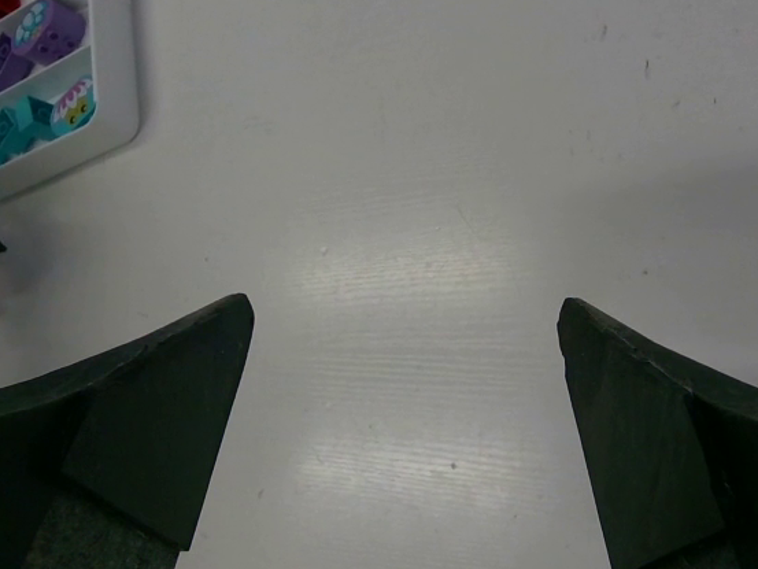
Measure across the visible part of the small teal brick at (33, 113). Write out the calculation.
Real size ~ 3.7 cm
Edge pixels: (32, 97), (36, 138)
Size in pixels = sqrt((36 - 32)**2 + (138 - 97)**2) = 41 px
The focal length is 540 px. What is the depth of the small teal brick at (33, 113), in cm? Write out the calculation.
Distance = focal length * real size / size in pixels = 540 * 3.7 / 41 = 48.7 cm
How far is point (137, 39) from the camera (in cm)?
48.9
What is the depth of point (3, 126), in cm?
50.7
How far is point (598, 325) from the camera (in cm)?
11.6
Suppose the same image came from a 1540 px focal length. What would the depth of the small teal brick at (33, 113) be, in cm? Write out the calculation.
Distance = focal length * real size / size in pixels = 1540 * 3.7 / 41 = 139.0 cm
